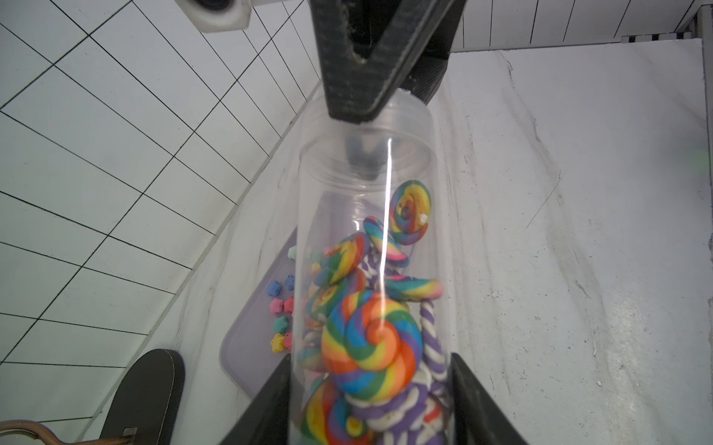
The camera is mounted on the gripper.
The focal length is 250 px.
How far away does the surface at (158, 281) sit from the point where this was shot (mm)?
Approximately 458 mm
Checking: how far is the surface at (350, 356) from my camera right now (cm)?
Approximately 6.3 cm
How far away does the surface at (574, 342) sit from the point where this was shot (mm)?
Approximately 260 mm
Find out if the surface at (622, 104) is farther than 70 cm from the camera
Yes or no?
No
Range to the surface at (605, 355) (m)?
Approximately 0.248 m
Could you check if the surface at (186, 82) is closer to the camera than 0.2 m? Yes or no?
No
